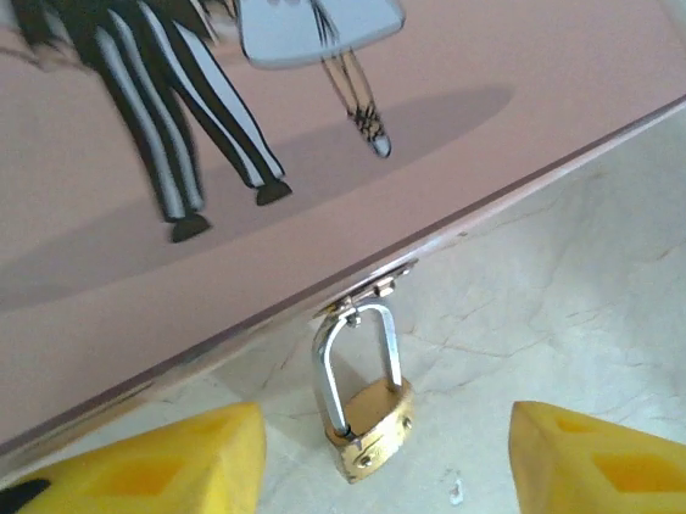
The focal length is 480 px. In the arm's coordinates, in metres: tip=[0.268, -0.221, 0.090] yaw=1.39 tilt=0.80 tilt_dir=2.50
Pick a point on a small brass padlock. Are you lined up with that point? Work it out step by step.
Small brass padlock: at (369, 426)
Going straight down, the gripper lands at: (292, 404)
Gap right in the image ~ 0.021 m
Gap up in the image ~ -0.006 m
Image right, in the arm's axes = (cos(yaw), sin(yaw)) = (cos(1.39), sin(1.39)) = (0.180, 0.984)
Image up, in the arm's axes = (-sin(yaw), cos(yaw)) = (-0.984, 0.180)
Move = gap right * image right + gap up * image up = 0.021 * (0.180, 0.984) + (-0.006) * (-0.984, 0.180) = (0.010, 0.020) m
New position = tip + move = (0.268, -0.221) + (0.010, 0.020) = (0.278, -0.201) m
Length of the move = sqrt(0.010**2 + 0.020**2) = 0.022 m
Lined up (within 0.02 m)? 0.022 >= 0.02, so no
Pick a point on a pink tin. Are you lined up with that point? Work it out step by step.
Pink tin: at (463, 62)
Going straight down, the gripper lands at: (292, 404)
Gap right in the image ~ 0.013 m
Gap up in the image ~ 0.076 m
Image right, in the arm's axes = (cos(yaw), sin(yaw)) = (cos(1.39), sin(1.39)) = (0.180, 0.984)
Image up, in the arm's axes = (-sin(yaw), cos(yaw)) = (-0.984, 0.180)
Move = gap right * image right + gap up * image up = 0.013 * (0.180, 0.984) + 0.076 * (-0.984, 0.180) = (-0.072, 0.026) m
New position = tip + move = (0.268, -0.221) + (-0.072, 0.026) = (0.196, -0.195) m
Length of the move = sqrt((-0.072)**2 + 0.026**2) = 0.077 m
Lined up (within 0.02 m)? 0.077 >= 0.02, so no
